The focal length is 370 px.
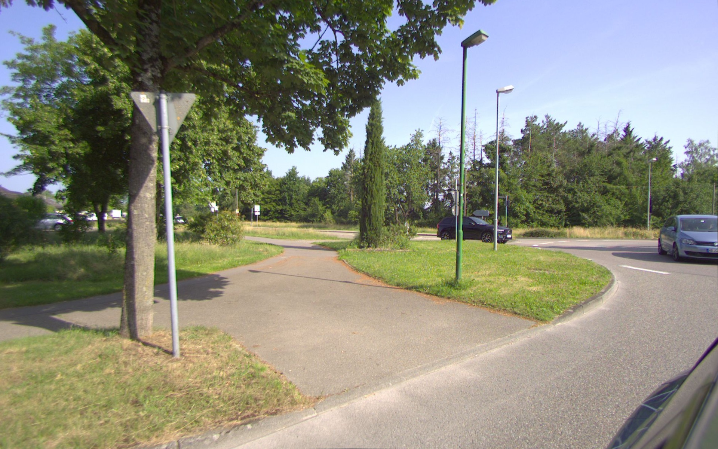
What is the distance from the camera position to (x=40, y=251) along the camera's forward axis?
1114 cm

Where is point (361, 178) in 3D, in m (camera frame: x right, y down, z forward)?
(0.31, -1.78, 16.34)

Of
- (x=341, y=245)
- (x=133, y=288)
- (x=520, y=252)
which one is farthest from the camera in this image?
(x=341, y=245)

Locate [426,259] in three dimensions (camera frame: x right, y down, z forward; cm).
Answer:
(228, 120, 1167)

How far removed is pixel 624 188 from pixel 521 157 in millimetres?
13052

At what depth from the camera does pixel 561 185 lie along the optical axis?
1830 inches

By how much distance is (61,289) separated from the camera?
724 cm

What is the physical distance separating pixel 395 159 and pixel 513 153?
65.6ft

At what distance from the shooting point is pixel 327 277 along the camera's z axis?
9.77m

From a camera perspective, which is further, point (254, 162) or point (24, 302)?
point (254, 162)

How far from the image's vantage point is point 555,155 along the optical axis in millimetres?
50420

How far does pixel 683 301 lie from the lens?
663cm

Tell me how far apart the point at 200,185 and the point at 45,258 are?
18.5ft

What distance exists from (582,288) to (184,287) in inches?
317

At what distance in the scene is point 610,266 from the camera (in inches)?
401

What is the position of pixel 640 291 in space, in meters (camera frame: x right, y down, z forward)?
(5.91, 1.41, 7.65)

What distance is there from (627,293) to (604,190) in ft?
162

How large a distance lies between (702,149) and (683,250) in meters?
76.5

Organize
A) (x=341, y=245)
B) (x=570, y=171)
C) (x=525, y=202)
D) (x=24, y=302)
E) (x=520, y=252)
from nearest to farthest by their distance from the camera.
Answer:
(x=24, y=302) < (x=520, y=252) < (x=341, y=245) < (x=525, y=202) < (x=570, y=171)

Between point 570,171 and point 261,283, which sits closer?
point 261,283

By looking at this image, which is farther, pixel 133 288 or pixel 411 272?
pixel 411 272

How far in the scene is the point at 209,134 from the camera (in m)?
12.8

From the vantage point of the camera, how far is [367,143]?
16.5 m
